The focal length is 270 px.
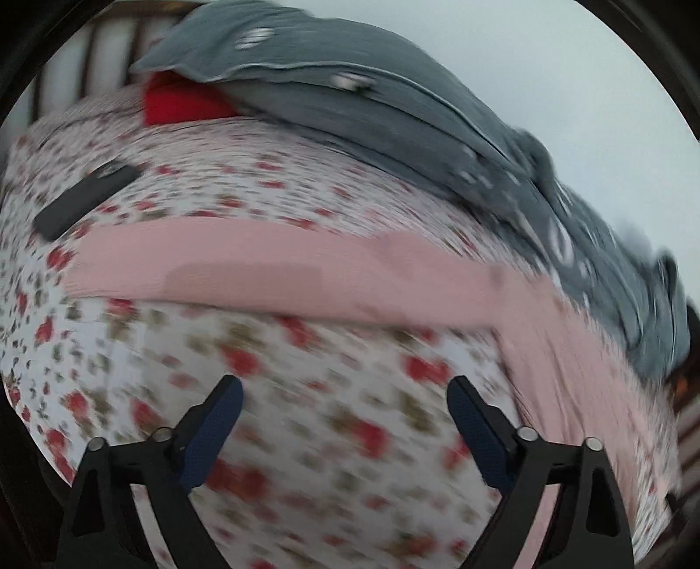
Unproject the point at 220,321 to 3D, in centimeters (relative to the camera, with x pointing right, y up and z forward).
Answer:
(-7.2, -1.0, 14.4)

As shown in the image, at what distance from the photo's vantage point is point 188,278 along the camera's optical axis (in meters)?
0.152

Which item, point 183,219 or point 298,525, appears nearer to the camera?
point 298,525

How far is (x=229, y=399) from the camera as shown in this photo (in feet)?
0.304

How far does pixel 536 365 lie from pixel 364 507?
20.6 centimetres

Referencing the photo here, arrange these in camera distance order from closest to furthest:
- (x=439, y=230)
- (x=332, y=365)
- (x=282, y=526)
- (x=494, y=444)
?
1. (x=494, y=444)
2. (x=282, y=526)
3. (x=332, y=365)
4. (x=439, y=230)

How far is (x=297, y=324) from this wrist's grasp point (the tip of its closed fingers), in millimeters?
47

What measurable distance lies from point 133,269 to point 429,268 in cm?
25.9

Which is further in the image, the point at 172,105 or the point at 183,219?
the point at 172,105

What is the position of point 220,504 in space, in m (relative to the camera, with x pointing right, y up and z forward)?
(-0.054, -0.087, 0.084)

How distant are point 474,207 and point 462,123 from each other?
177mm

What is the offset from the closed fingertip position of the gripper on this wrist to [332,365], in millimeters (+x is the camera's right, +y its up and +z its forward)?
(-7, 0, 20)

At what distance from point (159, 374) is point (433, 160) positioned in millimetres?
495

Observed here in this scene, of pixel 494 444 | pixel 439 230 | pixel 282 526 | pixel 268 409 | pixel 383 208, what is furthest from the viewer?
pixel 439 230

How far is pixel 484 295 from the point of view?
0.889 feet

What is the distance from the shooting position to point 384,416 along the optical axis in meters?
0.140

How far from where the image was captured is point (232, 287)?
16.1cm

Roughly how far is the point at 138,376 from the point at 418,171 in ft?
1.702

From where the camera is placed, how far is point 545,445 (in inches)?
2.20

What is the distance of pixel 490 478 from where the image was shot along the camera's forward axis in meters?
0.063

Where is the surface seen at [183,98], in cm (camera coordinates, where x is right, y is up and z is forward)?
(-35.0, 44.2, 37.1)

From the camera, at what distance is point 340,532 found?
0.093 metres

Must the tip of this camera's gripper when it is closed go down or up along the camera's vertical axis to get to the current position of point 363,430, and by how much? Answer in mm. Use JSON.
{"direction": "down", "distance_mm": 32}

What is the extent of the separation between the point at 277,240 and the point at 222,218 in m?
0.054

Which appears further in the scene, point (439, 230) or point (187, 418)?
point (439, 230)

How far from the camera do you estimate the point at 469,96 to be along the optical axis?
15.46 inches

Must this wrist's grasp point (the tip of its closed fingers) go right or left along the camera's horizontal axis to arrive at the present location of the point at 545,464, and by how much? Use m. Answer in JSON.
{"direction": "right", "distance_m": 0.055}
